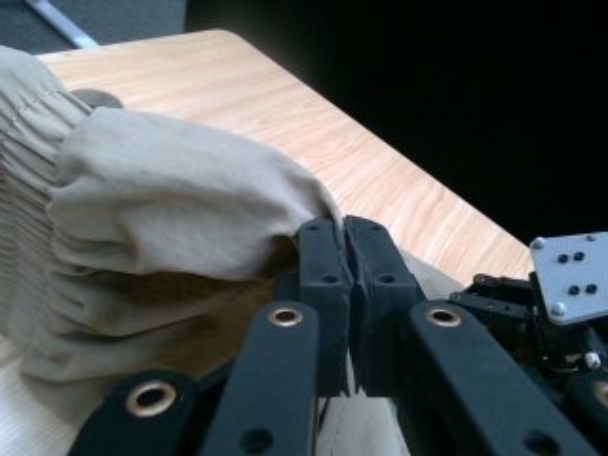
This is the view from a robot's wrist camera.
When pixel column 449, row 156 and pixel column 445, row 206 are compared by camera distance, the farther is pixel column 449, row 156.
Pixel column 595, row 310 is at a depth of 193 mm.
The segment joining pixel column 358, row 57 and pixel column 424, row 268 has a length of 610 mm.
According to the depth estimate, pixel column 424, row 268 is 354 mm from the camera.
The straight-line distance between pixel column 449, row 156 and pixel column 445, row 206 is 350 mm.
